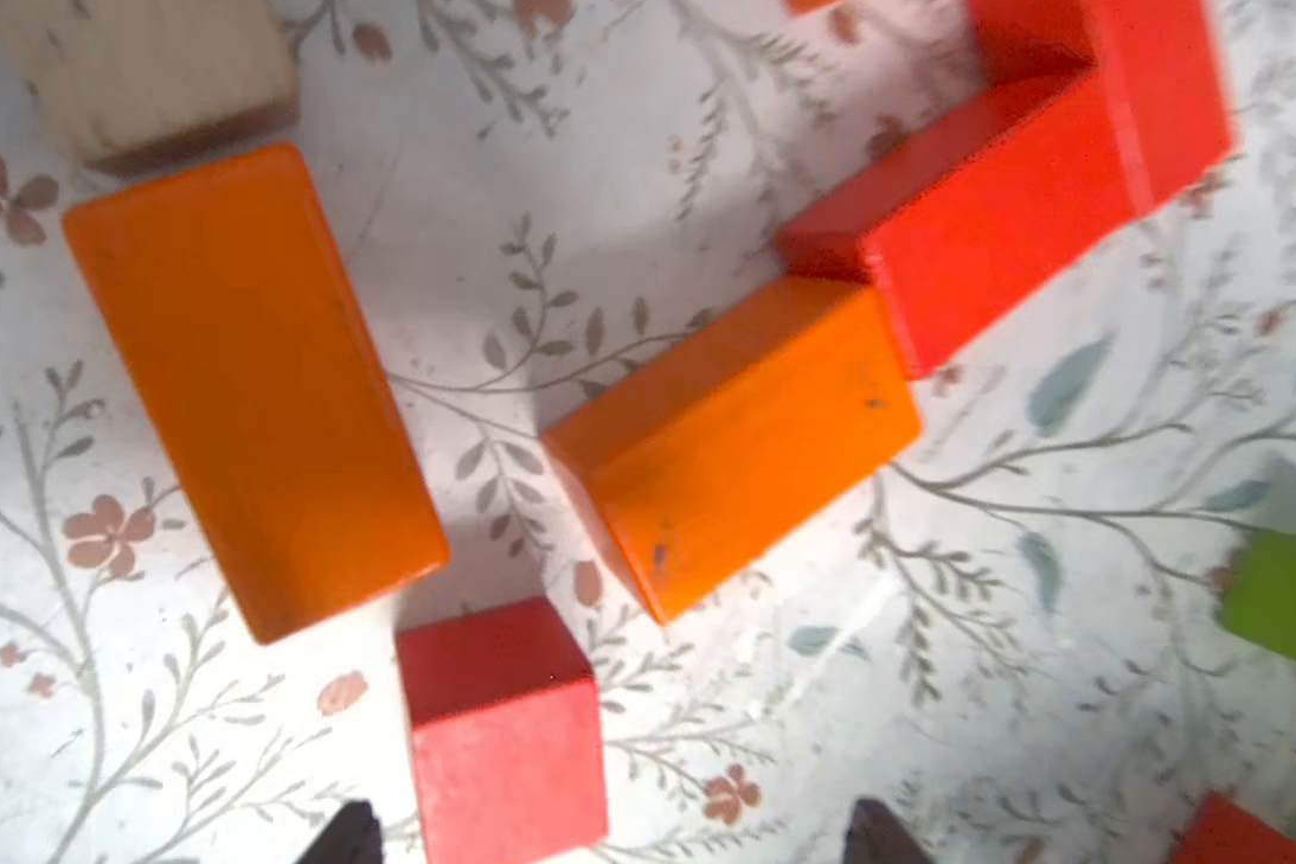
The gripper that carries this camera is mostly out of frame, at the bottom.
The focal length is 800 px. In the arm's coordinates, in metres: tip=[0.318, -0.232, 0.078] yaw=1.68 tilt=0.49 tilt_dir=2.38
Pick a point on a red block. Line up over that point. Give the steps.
Red block: at (501, 689)
Spot straight below the gripper: (528, 698)
Error right in the image ~ -0.003 m
Error up in the image ~ 0.001 m
Image right, in the arm's axes = (cos(yaw), sin(yaw)) = (cos(1.68), sin(1.68)) = (-0.109, 0.994)
Image up, in the arm's axes = (-sin(yaw), cos(yaw)) = (-0.994, -0.109)
Move = error right * image right + error up * image up = -0.003 * (-0.109, 0.994) + 0.001 * (-0.994, -0.109) = (-0.001, -0.003) m
Target = tip + move = (0.318, -0.232) + (-0.001, -0.003) = (0.317, -0.235) m
Length of the move = sqrt((-0.001)**2 + (-0.003)**2) = 0.003 m
Lined up already (within 0.02 m)? 0.003 < 0.02, so yes
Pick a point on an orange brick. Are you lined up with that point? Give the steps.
Orange brick: at (209, 258)
Spot straight below the gripper: (528, 698)
Error right in the image ~ -0.040 m
Error up in the image ~ 0.065 m
Image right, in the arm's axes = (cos(yaw), sin(yaw)) = (cos(1.68), sin(1.68)) = (-0.109, 0.994)
Image up, in the arm's axes = (-sin(yaw), cos(yaw)) = (-0.994, -0.109)
Move = error right * image right + error up * image up = -0.040 * (-0.109, 0.994) + 0.065 * (-0.994, -0.109) = (-0.060, -0.047) m
Target = tip + move = (0.318, -0.232) + (-0.060, -0.047) = (0.258, -0.279) m
Length of the move = sqrt((-0.060)**2 + (-0.047)**2) = 0.076 m
Lined up (within 0.02 m)? 0.076 >= 0.02, so no
